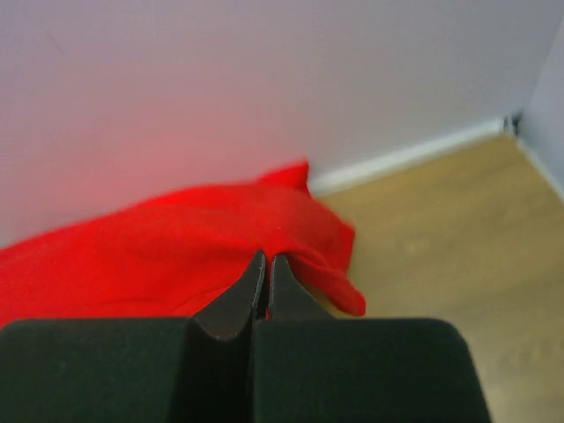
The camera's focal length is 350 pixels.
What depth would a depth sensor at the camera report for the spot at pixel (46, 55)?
About 33 cm
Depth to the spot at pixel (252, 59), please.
About 38 cm
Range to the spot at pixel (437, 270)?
About 45 cm
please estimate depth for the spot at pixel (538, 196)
About 47 cm
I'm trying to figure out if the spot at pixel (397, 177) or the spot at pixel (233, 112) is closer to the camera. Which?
The spot at pixel (233, 112)
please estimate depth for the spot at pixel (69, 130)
About 40 cm
